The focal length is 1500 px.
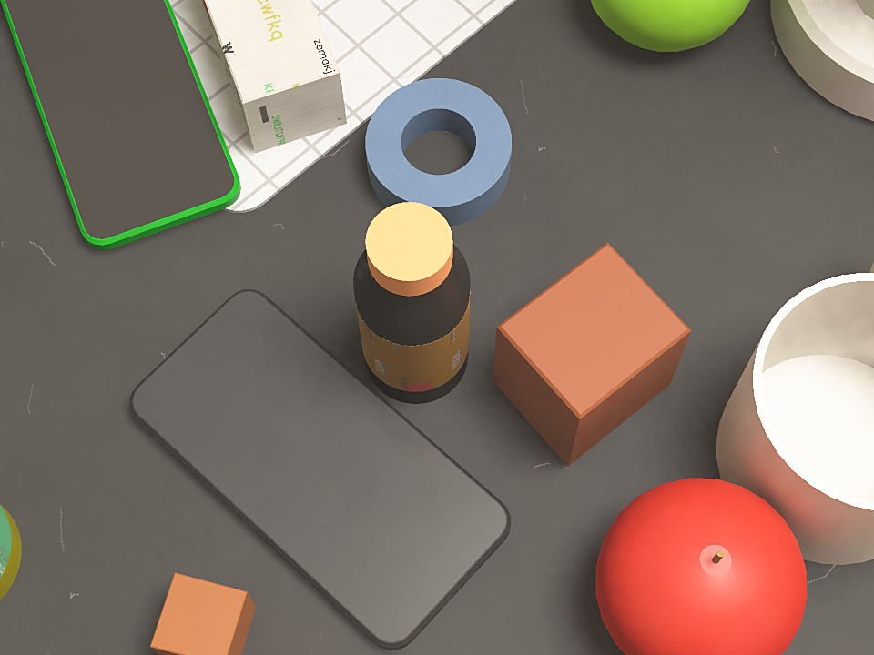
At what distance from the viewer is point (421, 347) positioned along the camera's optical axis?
549 millimetres

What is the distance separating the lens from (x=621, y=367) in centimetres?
54.8

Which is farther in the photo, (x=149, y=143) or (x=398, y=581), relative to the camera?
(x=149, y=143)

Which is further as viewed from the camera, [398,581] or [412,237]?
[398,581]

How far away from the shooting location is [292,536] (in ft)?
1.901

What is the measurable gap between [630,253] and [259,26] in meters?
0.182

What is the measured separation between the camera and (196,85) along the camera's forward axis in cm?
65.3

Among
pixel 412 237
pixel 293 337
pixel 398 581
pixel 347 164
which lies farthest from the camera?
pixel 347 164

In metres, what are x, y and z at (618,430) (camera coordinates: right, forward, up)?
(0.073, 0.603, -0.042)

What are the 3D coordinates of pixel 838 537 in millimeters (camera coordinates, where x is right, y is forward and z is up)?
(147, 545, -76)

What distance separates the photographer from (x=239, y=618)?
1.803 feet

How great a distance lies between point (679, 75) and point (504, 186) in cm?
9.7

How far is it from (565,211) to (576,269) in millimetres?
82

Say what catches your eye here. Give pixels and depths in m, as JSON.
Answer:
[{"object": "phone", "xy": [321, 468], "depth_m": 0.589}]

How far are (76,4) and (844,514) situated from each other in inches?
15.66

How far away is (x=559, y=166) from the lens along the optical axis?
0.648 metres

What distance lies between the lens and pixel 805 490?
51.9 cm

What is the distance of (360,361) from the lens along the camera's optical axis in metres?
0.615
